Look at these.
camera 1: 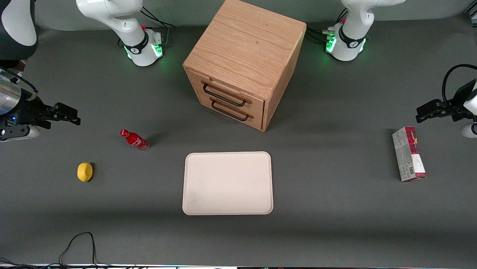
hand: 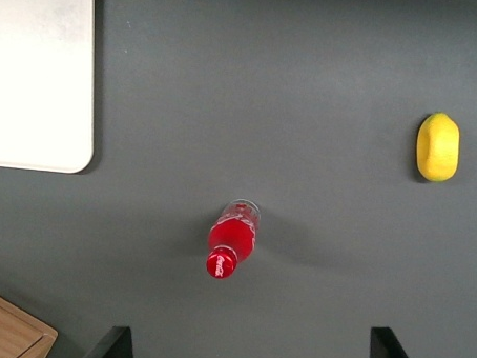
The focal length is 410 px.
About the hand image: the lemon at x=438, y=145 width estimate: 5.4 cm.
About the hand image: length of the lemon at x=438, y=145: 8.7 cm.
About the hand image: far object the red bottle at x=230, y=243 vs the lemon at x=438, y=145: The lemon.
